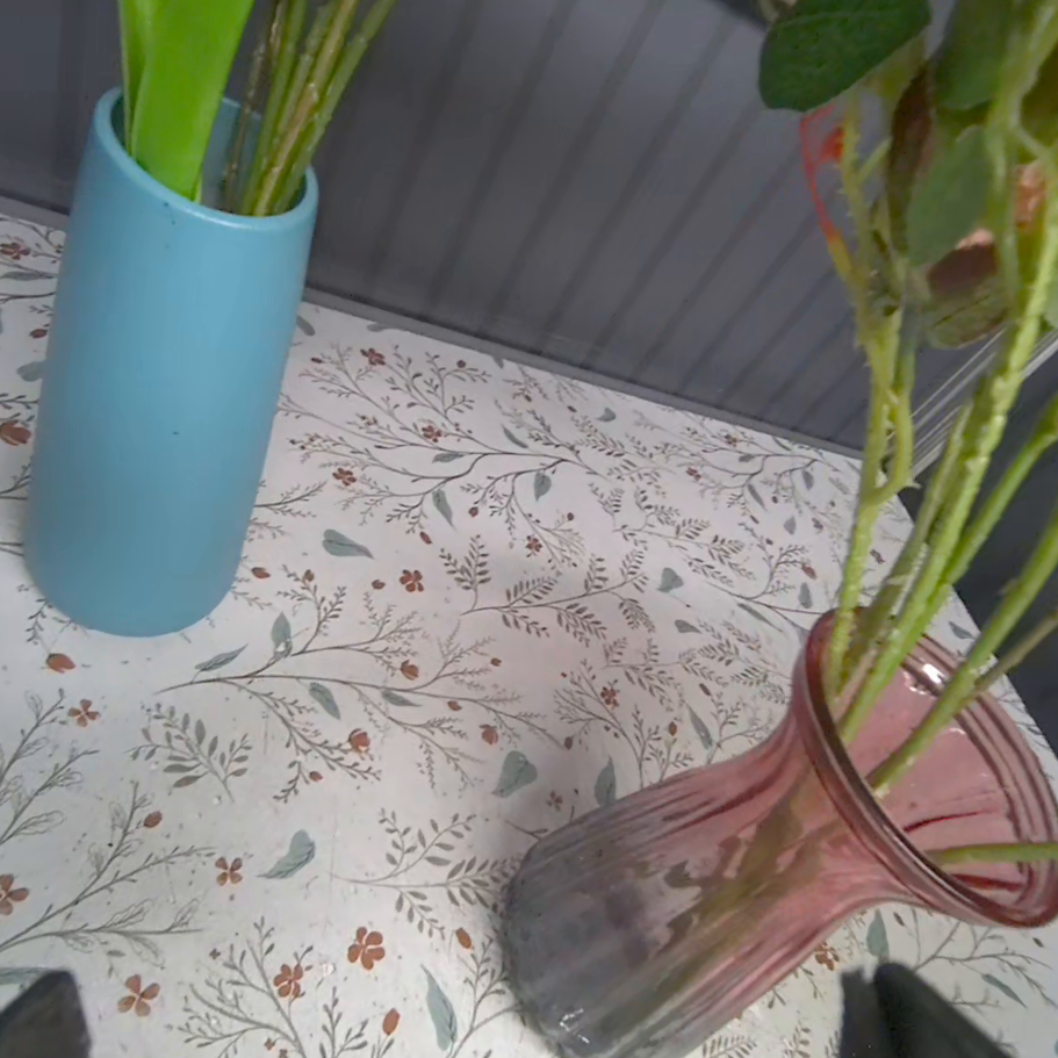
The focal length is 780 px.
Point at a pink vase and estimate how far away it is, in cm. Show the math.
Location: (682, 895)
Endpoints: (504, 930), (1023, 737)
Apparent span = sqrt((1023 - 504)**2 + (930 - 737)**2) = 554 px
True span ~ 21.6 cm
Depth = focal length * true span / apparent span = 780 * 21.6 / 554 = 30.4 cm
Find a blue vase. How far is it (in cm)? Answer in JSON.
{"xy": [179, 276], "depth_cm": 24.5}
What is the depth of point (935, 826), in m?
0.263
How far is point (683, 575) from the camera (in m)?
0.602
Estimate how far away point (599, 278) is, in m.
0.681
